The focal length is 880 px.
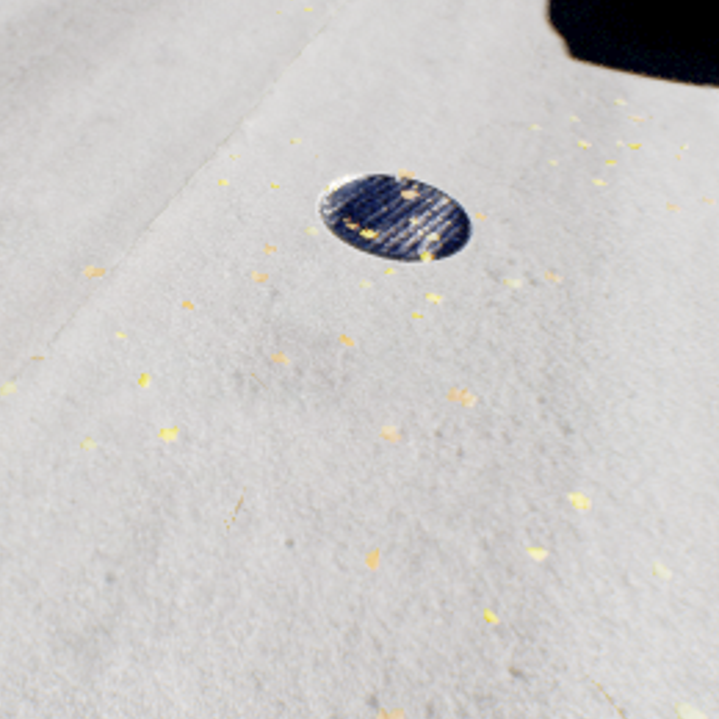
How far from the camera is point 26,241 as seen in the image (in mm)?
5796

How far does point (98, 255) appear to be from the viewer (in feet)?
19.1

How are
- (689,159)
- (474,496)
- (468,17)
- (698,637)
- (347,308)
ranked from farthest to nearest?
(468,17) → (689,159) → (347,308) → (474,496) → (698,637)

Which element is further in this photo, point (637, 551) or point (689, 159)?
point (689, 159)

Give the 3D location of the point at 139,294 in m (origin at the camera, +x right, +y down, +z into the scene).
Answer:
(-1.44, -0.44, 5.61)

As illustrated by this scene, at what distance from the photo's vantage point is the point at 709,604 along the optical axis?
4.77 metres

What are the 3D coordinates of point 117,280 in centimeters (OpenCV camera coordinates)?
(-161, -53, 567)

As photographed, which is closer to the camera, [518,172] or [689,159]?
[518,172]

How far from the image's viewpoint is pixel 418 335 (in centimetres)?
579

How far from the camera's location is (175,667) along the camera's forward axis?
3972 millimetres

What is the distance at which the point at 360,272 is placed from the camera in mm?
6157

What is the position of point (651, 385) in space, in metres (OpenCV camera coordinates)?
(1.72, 0.10, 5.84)

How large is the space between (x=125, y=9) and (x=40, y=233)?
412 cm

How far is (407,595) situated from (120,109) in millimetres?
4869

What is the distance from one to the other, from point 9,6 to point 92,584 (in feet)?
22.6

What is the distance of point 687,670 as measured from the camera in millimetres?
4498

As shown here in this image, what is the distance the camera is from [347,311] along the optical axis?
19.2 ft

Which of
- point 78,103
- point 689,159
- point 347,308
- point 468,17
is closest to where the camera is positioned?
point 347,308

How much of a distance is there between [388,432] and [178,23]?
567 cm

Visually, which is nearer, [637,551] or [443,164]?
[637,551]

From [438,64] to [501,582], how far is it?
579 centimetres

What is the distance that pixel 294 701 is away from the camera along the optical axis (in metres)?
3.99

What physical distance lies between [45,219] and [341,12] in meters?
4.96
